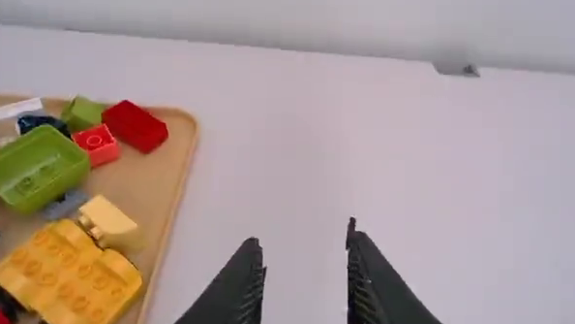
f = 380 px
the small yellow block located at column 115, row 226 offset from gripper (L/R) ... 0.15 m left
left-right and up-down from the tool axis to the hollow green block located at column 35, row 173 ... 0.22 m left; 0.10 m down
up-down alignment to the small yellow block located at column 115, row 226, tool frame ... 0.13 m down
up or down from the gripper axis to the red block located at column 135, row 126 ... down
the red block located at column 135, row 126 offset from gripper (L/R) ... 0.17 m left
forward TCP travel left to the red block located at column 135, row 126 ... 0.27 m
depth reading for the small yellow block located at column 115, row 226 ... 0.29 m
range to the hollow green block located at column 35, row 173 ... 0.31 m
